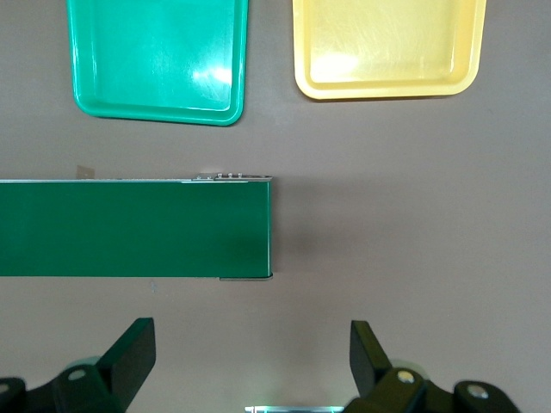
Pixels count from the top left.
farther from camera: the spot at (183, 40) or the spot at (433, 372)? spot at (433, 372)
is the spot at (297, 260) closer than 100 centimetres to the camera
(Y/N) Y.
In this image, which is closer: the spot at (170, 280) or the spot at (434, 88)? spot at (434, 88)
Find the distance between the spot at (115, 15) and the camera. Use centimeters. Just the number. 48.8
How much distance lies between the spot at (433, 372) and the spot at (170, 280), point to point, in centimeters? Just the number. 52.7
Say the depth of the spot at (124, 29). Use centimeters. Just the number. 49.3
